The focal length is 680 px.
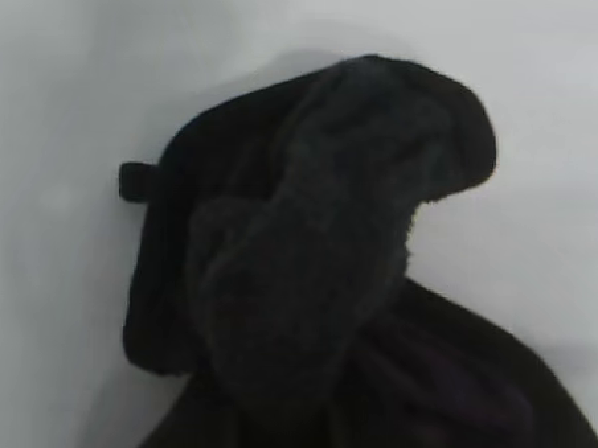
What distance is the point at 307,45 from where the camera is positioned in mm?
168

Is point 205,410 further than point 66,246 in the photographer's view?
No

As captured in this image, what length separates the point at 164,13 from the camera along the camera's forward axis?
16.9cm

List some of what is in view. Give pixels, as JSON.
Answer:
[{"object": "rag", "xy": [326, 247]}]

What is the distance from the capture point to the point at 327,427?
86mm

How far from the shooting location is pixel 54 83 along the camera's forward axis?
0.163 metres

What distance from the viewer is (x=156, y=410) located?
0.488 ft

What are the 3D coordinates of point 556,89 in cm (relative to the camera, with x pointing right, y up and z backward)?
(6.1, 3.2, -16.5)

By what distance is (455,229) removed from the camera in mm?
158

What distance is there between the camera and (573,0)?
17.0 cm

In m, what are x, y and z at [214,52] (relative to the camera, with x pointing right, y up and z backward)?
(-0.021, 0.043, -0.167)

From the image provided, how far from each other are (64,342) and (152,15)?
83mm

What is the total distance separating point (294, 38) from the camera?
16.8 cm

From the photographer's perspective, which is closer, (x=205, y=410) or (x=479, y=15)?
(x=205, y=410)

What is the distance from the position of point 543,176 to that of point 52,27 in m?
0.124

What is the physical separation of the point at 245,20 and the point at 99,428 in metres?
0.103

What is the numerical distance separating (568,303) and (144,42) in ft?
0.382
